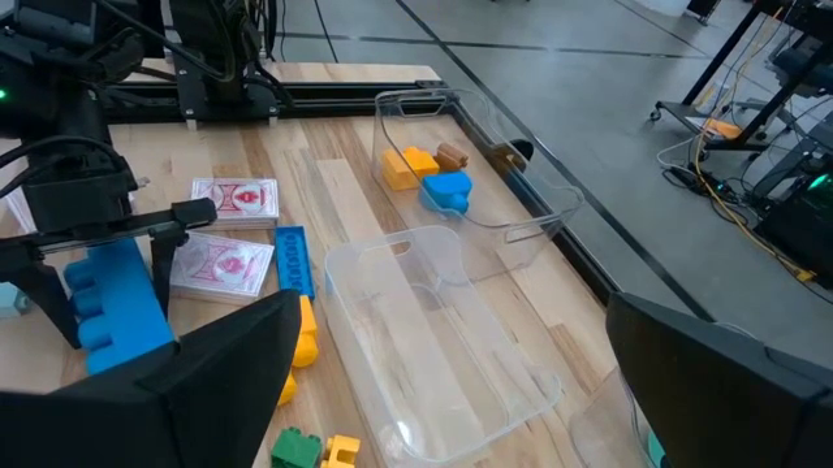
If a tool sits on the right side of the blue brick at (122, 326) in the camera's view and pushes it sideways, will the blue brick at (122, 326) move away from the gripper? -> yes
Of the gripper's left or right sides in the wrist camera view, which one has the blue brick at (122, 326)? -> left
For the red-and-white card pack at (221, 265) to be deleted by the crop, which half of the frame should be trimmed off, left or right? -> left
